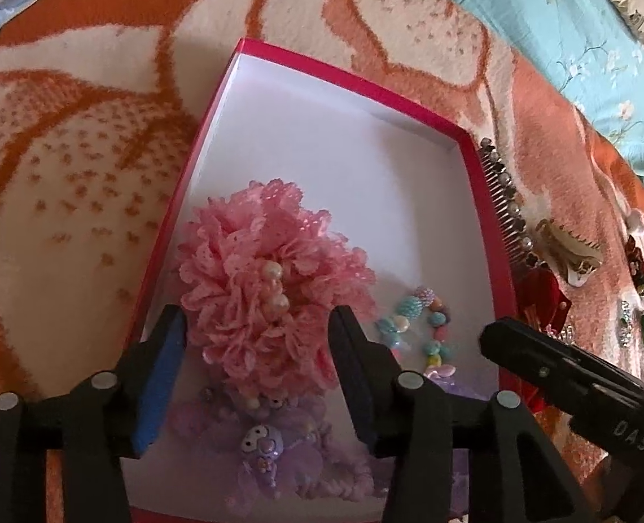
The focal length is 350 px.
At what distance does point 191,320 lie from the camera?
12.2 cm

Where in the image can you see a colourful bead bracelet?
[409,306]

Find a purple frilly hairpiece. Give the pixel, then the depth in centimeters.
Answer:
(274, 458), 11.0 centimeters

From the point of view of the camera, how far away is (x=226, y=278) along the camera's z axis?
126 mm

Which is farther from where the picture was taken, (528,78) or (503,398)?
(528,78)

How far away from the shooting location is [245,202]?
0.452ft

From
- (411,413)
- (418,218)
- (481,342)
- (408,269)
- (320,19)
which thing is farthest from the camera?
(320,19)

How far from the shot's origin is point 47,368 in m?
0.107

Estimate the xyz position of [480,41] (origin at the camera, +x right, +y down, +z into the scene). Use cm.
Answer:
(22.8, -27.9, 36.4)

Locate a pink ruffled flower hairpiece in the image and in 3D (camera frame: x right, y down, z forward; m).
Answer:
(268, 272), at (-0.020, 0.004, 0.129)

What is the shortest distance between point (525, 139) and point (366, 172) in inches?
12.35

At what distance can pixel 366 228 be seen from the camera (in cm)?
21.2

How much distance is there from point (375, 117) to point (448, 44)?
222 millimetres

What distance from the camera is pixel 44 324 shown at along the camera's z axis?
11.4 centimetres

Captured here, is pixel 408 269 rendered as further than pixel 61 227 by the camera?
Yes

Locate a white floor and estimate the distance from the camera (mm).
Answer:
[330,148], 228 mm

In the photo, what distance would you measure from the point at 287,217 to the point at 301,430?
8.5cm

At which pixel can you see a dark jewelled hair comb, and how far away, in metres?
[502,204], 0.238 metres

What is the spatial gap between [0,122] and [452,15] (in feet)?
1.606

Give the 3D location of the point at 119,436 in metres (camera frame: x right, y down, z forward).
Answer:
(-0.041, 0.040, 0.059)

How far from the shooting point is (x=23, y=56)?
5.78 inches

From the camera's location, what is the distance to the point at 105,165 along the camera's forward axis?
152 mm
